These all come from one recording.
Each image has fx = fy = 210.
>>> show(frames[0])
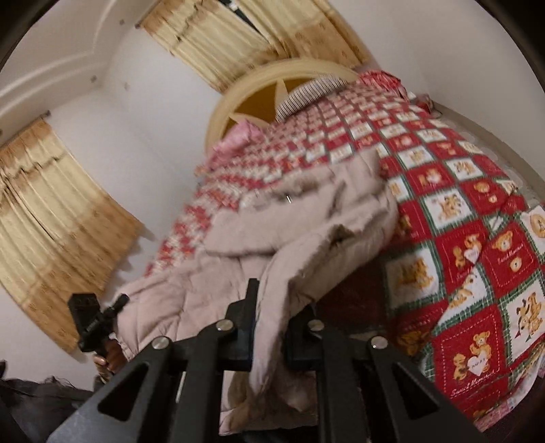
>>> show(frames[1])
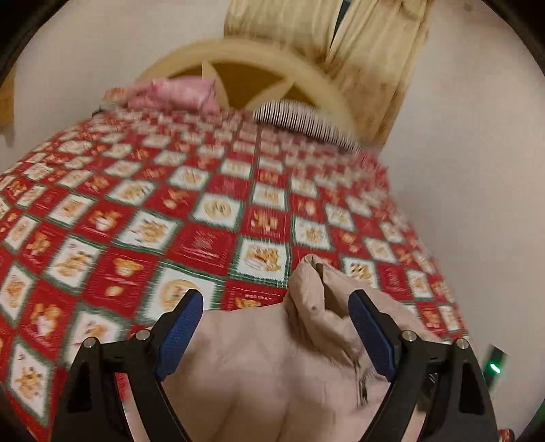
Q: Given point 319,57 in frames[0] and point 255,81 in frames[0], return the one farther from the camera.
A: point 255,81 in frames[0]
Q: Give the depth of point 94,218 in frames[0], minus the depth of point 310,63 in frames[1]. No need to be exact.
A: 0.3 meters
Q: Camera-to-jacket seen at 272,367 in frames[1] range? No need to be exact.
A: 0.2 meters
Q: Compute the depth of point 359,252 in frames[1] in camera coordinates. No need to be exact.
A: 0.4 meters
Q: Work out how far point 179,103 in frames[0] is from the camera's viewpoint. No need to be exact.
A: 1.7 meters
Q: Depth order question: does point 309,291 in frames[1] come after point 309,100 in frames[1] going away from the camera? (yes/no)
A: no
